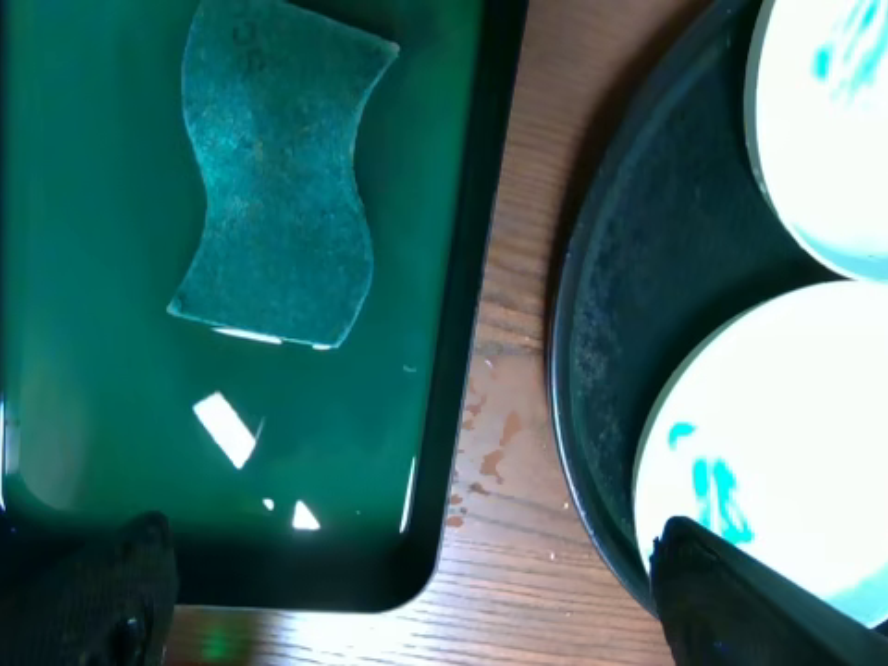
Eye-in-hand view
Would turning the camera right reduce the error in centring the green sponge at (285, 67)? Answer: no
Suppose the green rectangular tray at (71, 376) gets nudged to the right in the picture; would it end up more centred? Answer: yes
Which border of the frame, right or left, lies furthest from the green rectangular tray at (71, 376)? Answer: right
